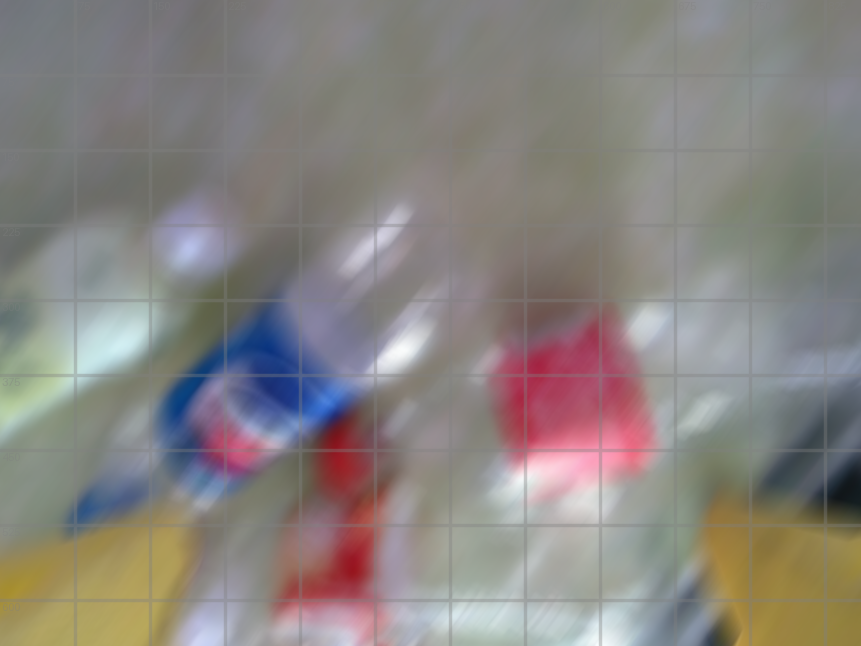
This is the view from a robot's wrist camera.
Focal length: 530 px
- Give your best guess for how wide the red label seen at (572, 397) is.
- 4.6 centimeters
